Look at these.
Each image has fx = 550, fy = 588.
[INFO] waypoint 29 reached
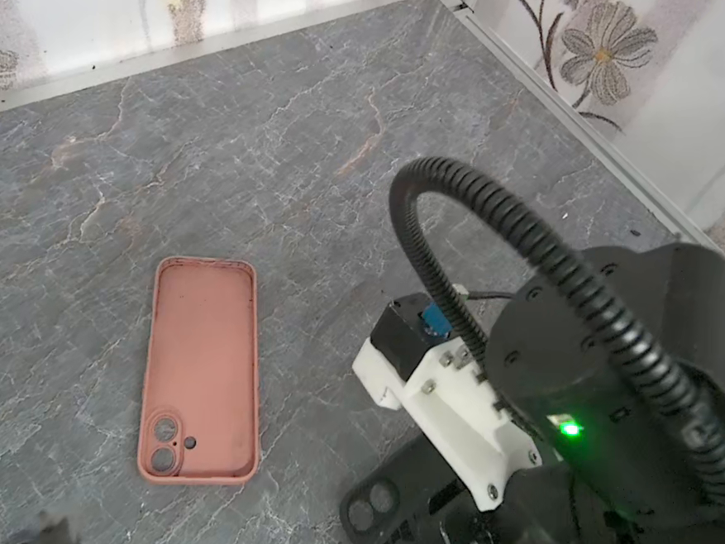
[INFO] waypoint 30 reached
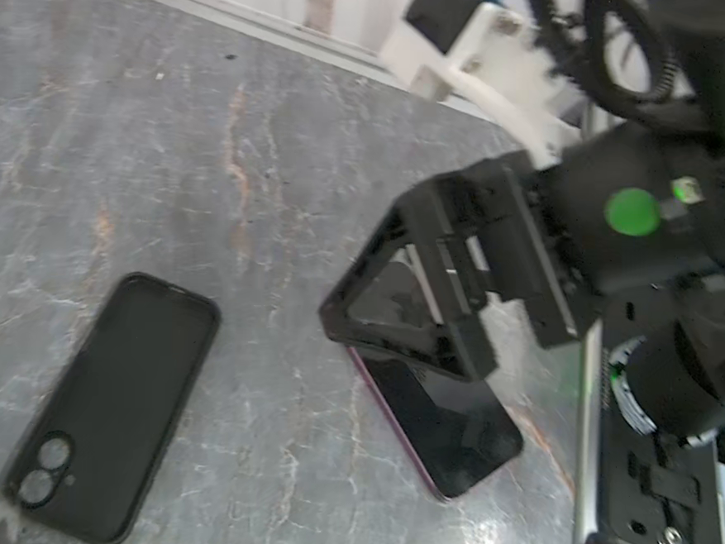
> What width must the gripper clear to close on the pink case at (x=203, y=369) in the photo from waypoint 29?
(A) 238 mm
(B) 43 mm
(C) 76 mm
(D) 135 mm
C
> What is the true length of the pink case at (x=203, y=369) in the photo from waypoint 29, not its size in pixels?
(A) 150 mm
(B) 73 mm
A
